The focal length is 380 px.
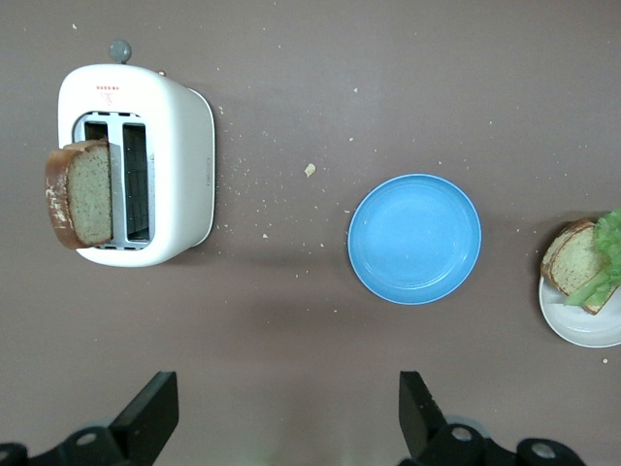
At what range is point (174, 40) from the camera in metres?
0.531

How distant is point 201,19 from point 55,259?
1.407 feet

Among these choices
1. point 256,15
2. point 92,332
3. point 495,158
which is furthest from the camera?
point 92,332

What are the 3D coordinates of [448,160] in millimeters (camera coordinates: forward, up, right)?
(559, 114, 202)

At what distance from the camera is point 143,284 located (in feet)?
1.962

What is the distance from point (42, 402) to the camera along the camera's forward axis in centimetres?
63.7

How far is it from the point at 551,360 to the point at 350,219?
41.0 centimetres

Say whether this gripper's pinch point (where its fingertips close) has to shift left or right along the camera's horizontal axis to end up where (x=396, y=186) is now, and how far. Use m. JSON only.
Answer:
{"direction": "right", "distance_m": 0.133}

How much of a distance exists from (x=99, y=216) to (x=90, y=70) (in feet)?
0.497

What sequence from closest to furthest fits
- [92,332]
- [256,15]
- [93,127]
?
[93,127] → [256,15] → [92,332]

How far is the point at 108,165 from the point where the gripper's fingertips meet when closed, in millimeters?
354

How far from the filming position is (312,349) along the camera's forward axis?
615mm

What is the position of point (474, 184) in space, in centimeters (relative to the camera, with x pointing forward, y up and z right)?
(56.6, 7.9, 24.4)

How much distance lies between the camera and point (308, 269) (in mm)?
591

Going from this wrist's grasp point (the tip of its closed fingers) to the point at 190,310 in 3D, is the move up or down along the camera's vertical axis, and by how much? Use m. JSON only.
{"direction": "down", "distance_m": 0.055}

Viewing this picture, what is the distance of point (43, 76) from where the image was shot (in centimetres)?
54.1

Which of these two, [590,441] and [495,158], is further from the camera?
[590,441]

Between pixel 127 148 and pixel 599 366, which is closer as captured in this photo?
pixel 127 148

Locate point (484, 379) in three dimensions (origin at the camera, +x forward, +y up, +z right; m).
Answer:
(0.622, -0.236, 0.285)

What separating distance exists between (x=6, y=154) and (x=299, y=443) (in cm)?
65.5

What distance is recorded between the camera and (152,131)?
0.398 m

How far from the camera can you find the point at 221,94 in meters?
0.544

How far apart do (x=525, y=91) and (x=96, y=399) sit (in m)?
0.840

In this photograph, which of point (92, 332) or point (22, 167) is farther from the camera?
point (92, 332)

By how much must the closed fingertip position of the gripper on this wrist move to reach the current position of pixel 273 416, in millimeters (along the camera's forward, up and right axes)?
(474, -244, -59)

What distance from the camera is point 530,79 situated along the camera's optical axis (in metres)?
0.537

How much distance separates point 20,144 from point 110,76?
28.6 cm
